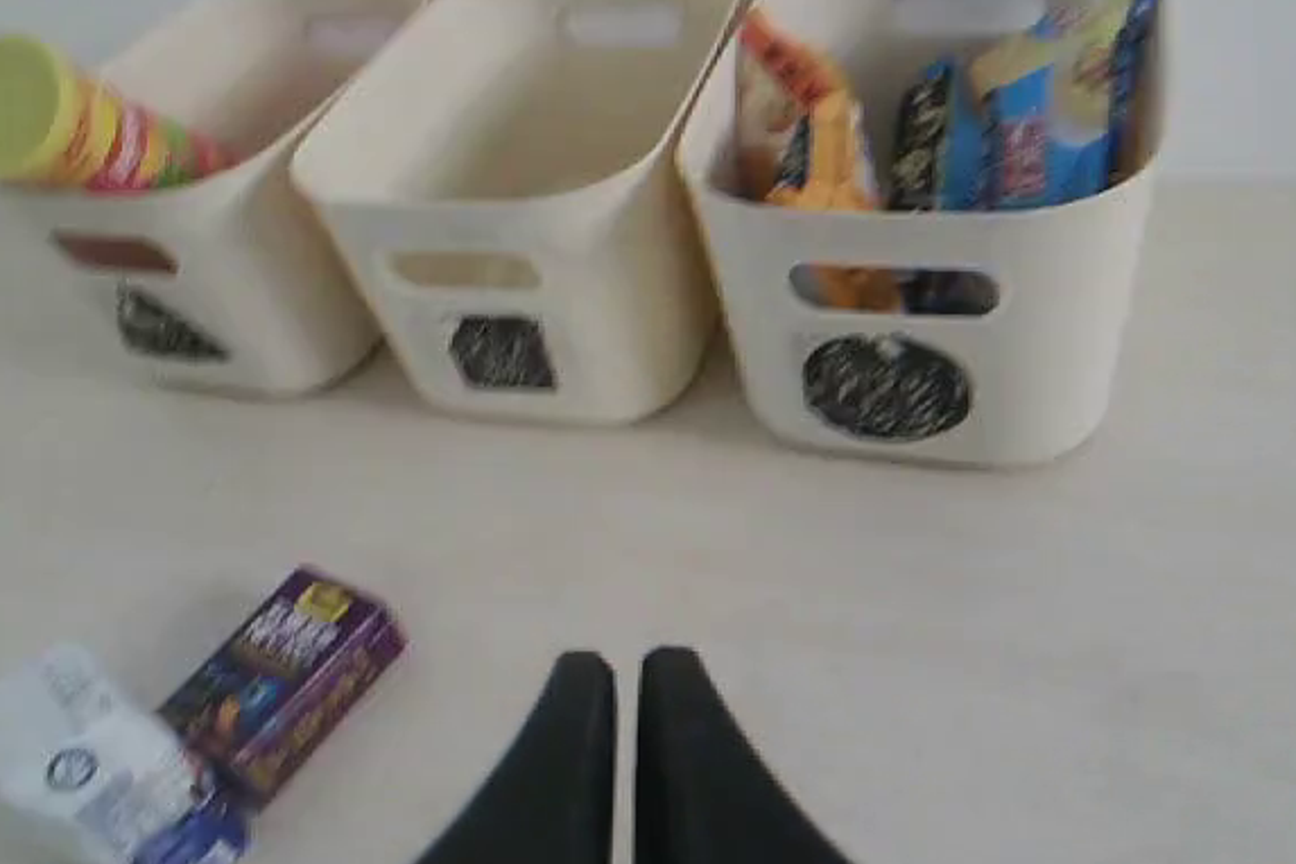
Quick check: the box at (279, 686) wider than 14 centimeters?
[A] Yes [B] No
B
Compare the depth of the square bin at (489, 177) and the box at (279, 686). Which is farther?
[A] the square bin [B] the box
A
